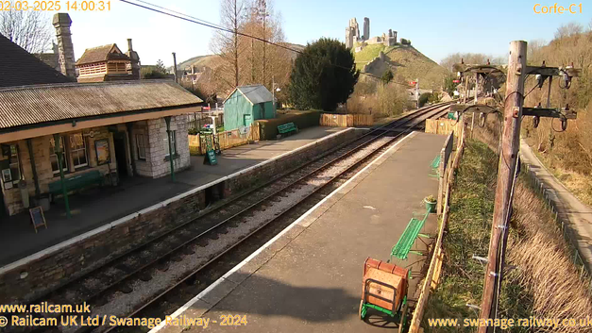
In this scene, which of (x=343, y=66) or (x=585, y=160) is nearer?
(x=585, y=160)

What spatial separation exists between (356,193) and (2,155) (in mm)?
10482

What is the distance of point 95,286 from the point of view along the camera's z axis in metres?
8.56

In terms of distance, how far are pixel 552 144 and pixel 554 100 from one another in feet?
10.3

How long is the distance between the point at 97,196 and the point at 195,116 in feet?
54.5

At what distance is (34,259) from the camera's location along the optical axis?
8232mm

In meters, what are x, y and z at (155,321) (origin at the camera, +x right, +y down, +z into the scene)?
(-2.72, 2.99, 7.23)

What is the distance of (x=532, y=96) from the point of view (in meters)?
29.2

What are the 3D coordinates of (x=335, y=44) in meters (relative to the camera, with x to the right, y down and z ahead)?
(3.42, -10.50, 32.26)

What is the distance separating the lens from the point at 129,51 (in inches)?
901

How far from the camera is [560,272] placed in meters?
8.04

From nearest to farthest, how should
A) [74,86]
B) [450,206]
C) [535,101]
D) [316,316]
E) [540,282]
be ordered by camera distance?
[316,316], [540,282], [450,206], [74,86], [535,101]

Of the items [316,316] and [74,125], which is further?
[74,125]

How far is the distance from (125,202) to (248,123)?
1386 centimetres

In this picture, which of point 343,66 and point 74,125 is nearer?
point 74,125

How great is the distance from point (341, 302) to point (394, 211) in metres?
5.02

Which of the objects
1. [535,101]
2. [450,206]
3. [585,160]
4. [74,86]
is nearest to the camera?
[450,206]

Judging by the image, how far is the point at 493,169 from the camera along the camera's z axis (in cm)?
1682

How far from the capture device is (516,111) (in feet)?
13.6

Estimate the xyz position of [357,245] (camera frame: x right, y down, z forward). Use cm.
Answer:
(144, 186, 878)

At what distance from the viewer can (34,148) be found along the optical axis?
11059mm

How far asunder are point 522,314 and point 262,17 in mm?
34890

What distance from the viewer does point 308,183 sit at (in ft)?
53.2
